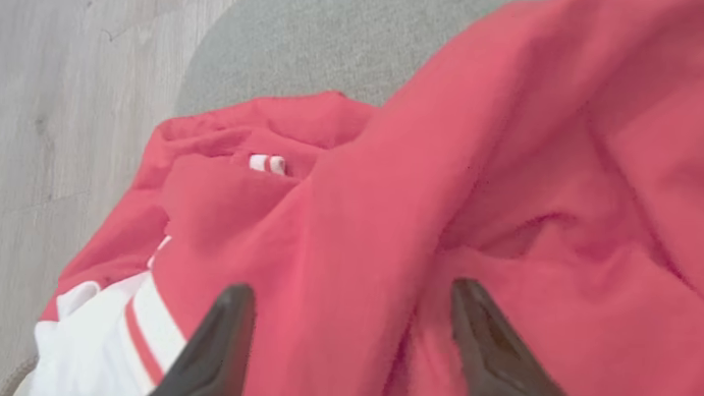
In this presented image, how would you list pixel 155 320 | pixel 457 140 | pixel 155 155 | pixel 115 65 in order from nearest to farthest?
1. pixel 457 140
2. pixel 155 320
3. pixel 155 155
4. pixel 115 65

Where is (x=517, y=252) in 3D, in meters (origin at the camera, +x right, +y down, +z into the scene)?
(0.037, 0.013, 0.112)

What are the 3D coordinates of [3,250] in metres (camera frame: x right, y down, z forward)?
(-0.572, 0.086, 0.799)

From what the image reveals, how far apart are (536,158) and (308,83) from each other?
0.459 ft

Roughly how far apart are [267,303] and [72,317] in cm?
9.1

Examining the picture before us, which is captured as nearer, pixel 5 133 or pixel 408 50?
pixel 408 50

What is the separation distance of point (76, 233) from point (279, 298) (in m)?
0.754

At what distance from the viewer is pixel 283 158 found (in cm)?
18.3

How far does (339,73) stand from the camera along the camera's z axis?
22.5 centimetres

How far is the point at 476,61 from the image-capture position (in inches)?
4.04

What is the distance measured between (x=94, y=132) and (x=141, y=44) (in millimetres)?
173

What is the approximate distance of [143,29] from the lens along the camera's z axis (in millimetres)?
885

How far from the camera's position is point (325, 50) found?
236 millimetres

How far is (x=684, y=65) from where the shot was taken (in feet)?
0.352

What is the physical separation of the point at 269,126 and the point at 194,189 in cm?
5.3

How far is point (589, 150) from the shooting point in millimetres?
110

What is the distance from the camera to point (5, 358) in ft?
2.350

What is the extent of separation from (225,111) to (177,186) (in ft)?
0.194

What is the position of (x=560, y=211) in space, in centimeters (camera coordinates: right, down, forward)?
(4.5, 0.3, 10.8)

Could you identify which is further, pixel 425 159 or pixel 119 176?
pixel 119 176

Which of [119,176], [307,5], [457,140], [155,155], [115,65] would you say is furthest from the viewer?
[115,65]

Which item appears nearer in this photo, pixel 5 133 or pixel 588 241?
pixel 588 241

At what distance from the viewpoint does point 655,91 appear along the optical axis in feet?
0.347
